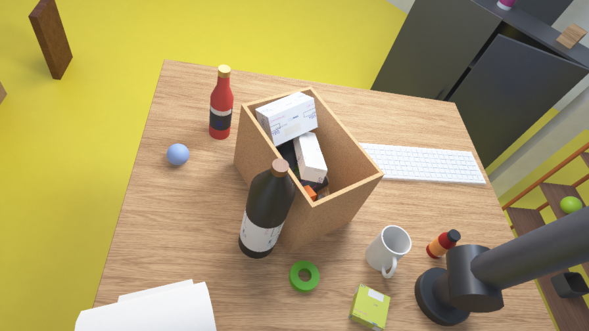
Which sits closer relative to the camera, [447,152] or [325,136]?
[325,136]

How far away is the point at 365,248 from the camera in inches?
36.13

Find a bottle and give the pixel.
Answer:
(443, 243)

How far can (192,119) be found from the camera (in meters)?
1.050

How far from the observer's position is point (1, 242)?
1432 millimetres

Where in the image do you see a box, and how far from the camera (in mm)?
(309,157), 790 mm

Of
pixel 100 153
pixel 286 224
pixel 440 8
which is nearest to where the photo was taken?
pixel 286 224

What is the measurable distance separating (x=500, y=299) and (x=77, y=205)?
64.29 inches

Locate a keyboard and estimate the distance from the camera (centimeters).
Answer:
(425, 164), 112.7 centimeters

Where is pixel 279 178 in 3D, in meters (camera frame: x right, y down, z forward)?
(-0.027, 0.023, 0.628)

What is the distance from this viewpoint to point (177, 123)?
3.374 feet

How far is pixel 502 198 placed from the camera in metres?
2.201

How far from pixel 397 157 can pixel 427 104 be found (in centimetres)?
35.5

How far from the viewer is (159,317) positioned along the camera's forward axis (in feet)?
1.042

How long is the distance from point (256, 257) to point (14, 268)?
115.6 cm

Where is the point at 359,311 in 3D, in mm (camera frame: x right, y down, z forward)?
(143, 323, 788)

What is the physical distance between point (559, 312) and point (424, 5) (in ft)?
4.832

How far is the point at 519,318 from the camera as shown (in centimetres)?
89.4

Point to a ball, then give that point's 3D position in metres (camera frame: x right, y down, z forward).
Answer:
(177, 154), at (-0.295, -0.027, 0.904)

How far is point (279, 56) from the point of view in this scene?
2569 mm

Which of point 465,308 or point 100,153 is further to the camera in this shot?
point 100,153
